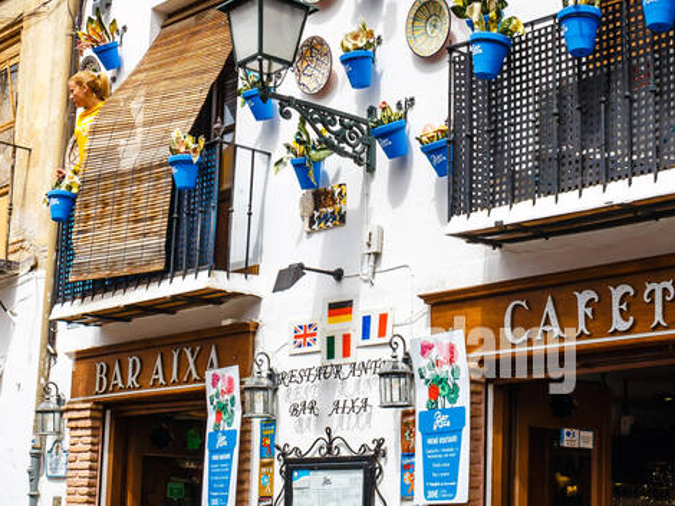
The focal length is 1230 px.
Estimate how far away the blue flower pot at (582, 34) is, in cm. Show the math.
Endpoints: (579, 3), (579, 57)
True span ≈ 29.7 cm
Span in pixels = 57 - 3 = 54 px
Depth = focal length * true span / span in pixels = 1230 * 29.7 / 54 = 676.5 cm
